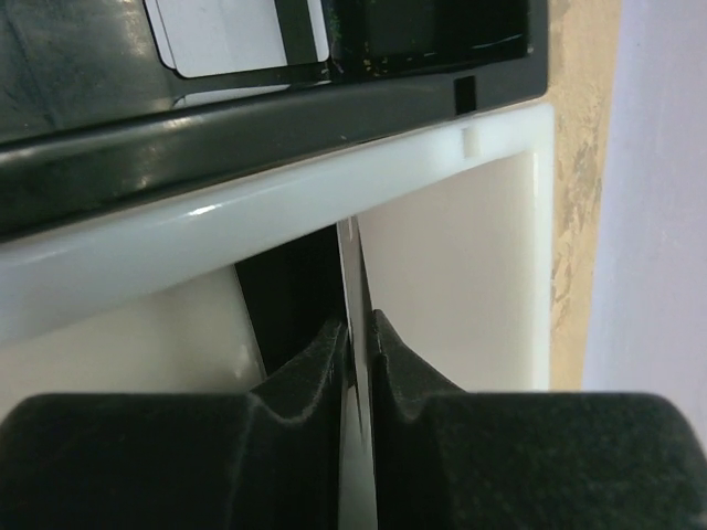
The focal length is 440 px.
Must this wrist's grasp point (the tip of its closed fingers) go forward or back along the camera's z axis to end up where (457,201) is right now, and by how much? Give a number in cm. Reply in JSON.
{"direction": "back", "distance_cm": 2.8}

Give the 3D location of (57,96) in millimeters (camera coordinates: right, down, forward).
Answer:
(-74, -42, 104)

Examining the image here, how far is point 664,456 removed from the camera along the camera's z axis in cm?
3.1

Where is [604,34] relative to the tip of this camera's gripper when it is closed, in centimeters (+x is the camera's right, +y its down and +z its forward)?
(16.2, -17.1, 13.2)

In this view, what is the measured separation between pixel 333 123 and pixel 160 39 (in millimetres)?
78

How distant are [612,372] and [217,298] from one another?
0.371 meters

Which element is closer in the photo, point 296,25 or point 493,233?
point 493,233

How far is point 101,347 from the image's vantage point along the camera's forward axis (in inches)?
4.75

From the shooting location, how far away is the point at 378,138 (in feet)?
0.252

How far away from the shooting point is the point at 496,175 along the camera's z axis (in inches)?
4.32

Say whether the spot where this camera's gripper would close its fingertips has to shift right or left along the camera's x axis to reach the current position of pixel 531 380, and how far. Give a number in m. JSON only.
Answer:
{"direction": "right", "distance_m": 0.053}

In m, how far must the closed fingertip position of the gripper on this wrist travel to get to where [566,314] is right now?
0.239

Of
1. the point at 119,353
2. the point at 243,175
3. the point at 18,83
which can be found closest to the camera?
the point at 243,175

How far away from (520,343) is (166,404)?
112mm

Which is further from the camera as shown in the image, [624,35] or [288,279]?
[624,35]

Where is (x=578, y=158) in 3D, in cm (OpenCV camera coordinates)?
(14.8, -7.6, 29.2)

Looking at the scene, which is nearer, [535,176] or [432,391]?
[432,391]

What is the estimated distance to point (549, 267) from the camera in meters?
0.121

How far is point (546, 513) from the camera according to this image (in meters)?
0.029

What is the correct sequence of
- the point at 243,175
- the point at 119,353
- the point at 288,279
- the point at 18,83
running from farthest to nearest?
the point at 288,279 → the point at 119,353 → the point at 18,83 → the point at 243,175

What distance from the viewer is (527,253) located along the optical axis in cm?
11.5

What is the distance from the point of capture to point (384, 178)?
7.7cm

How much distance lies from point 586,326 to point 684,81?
19.1 centimetres

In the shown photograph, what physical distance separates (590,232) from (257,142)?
12.86 inches

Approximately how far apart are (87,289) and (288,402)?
0.036 metres

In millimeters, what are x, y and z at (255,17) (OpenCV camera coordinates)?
(-32, -77, 130)

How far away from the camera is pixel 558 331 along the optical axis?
0.325 metres
